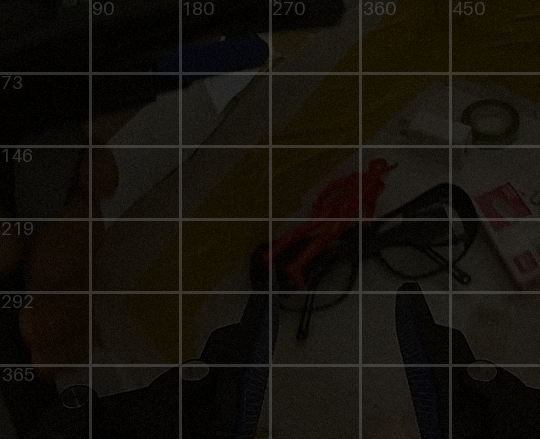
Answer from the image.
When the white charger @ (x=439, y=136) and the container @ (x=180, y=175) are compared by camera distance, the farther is the white charger.
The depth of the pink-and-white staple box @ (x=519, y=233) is 20 cm.
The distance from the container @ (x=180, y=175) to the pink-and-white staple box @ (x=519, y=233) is 19 cm.
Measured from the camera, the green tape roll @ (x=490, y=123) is 27 cm away.
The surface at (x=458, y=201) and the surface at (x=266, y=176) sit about 12 cm from each other.
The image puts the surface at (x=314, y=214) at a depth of 26 cm.
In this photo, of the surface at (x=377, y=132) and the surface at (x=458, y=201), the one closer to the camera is the surface at (x=458, y=201).
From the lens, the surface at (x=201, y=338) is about 25 cm away.
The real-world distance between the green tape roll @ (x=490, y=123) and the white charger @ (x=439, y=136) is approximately 6 cm.
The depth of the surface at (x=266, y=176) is 24 cm.
